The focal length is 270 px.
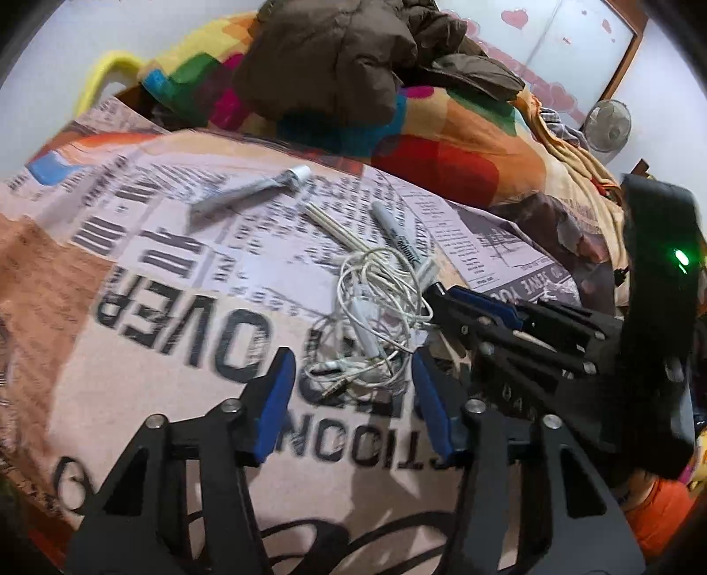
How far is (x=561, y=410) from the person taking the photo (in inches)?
2.61

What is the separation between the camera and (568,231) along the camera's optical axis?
1.041 feet

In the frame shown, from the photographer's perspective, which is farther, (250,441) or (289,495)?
(289,495)

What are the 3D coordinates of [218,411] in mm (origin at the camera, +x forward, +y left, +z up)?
(71, 42, -39)

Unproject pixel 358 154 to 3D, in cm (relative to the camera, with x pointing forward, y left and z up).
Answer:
(32.4, -0.6, 16.9)

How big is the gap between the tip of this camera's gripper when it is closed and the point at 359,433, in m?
0.041

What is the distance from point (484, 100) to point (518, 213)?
0.187m

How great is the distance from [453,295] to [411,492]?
0.120 metres

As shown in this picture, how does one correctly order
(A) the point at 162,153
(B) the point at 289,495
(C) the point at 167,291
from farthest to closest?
(A) the point at 162,153 → (C) the point at 167,291 → (B) the point at 289,495

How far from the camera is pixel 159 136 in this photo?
21.3 centimetres

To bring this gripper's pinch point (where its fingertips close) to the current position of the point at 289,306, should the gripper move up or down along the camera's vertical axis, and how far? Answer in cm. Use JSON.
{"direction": "up", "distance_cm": 2.3}

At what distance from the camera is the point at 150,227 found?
0.152m

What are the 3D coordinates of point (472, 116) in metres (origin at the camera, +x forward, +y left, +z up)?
(0.299, -0.165, 0.236)

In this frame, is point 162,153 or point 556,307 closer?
point 556,307

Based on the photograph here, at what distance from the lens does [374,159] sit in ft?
1.075

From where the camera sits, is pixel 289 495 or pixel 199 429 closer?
pixel 199 429

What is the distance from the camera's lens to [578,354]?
10.9 cm

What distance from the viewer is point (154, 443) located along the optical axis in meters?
0.051

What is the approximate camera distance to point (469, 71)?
28.1 centimetres

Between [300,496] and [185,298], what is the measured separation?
12.2 centimetres

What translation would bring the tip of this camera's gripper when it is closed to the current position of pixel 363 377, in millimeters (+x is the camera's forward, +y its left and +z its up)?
(9, -5, -15)

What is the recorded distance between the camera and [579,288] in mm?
325

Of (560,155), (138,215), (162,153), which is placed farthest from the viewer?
(560,155)

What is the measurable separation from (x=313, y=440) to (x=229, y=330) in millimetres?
71

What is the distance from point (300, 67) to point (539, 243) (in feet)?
1.266

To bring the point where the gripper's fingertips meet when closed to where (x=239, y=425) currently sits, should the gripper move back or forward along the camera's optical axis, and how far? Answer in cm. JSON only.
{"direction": "back", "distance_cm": 6.1}

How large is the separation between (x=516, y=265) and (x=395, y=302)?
16.0 centimetres
